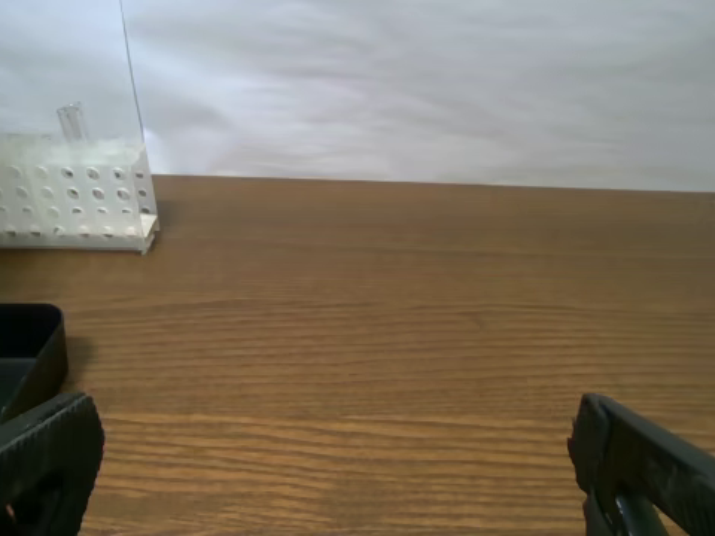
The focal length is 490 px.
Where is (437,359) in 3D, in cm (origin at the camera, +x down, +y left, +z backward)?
(6.7, -5.8, -36.0)

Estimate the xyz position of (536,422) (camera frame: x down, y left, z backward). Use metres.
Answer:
(0.099, -0.115, -0.317)

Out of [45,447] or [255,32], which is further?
[255,32]

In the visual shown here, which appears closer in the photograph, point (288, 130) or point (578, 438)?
point (578, 438)

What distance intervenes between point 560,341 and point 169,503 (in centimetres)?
29.9

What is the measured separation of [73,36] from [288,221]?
1.025ft

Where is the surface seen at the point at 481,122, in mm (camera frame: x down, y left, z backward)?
(-175, -149, -597)

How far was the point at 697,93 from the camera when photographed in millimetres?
587

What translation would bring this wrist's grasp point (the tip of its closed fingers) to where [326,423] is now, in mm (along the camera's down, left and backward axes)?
(66, 15, -205)

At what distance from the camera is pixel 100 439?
0.321ft

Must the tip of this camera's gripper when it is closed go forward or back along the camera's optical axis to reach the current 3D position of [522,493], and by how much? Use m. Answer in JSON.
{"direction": "forward", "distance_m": 0.175}

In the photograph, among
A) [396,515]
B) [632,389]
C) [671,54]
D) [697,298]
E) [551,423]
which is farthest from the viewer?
[671,54]

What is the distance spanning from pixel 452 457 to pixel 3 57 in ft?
2.026

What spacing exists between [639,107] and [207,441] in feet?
1.973

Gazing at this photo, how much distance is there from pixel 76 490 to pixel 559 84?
2.031ft

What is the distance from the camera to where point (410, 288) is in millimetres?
435

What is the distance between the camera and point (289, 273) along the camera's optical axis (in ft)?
1.445

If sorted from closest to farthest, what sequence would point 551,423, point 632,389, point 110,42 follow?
point 551,423 < point 632,389 < point 110,42

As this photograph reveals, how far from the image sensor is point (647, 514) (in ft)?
0.261

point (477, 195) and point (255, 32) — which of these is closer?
point (255, 32)

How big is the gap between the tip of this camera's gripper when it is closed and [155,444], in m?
0.227

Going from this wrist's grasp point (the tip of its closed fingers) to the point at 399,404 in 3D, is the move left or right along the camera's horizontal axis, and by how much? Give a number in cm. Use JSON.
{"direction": "right", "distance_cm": 3.2}

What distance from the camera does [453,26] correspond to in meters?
0.536

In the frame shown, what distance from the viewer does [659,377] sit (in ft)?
1.185

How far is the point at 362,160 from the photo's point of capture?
2.018 feet

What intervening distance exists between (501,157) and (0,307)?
546 millimetres

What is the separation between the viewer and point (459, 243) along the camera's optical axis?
0.509 m
